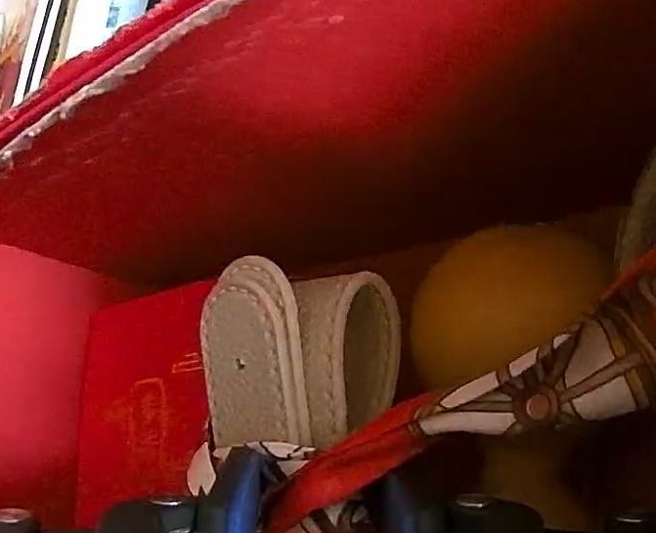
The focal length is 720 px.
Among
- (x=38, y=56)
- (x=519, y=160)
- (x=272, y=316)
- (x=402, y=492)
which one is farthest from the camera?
(x=38, y=56)

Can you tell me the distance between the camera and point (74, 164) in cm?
18.3

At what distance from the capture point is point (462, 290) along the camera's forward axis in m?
0.161

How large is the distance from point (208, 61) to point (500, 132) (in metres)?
0.067

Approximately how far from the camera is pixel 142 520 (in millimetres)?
87

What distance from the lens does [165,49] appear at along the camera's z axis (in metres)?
0.132

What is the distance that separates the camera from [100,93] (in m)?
0.146

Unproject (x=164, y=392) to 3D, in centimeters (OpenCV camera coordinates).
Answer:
(-5.4, 4.2, 23.5)

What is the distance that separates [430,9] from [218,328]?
81 mm

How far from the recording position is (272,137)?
0.550 ft

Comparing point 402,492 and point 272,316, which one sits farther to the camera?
point 272,316

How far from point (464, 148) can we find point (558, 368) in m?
0.069

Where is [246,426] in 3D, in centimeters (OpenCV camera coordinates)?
(-1.7, 3.4, 15.2)

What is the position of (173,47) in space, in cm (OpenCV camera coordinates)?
(-2.9, -4.1, 13.1)

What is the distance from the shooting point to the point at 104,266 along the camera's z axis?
270mm

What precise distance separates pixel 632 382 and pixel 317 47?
0.083 m

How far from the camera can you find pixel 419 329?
16.7 centimetres

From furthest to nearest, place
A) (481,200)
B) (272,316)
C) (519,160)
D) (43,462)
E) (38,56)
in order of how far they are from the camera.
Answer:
(38,56) > (43,462) > (481,200) > (519,160) > (272,316)

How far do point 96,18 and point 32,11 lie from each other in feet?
0.214

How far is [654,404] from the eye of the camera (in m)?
0.114

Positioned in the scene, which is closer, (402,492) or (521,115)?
(402,492)

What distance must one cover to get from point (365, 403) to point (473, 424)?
0.036m

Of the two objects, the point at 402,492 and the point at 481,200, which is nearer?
the point at 402,492
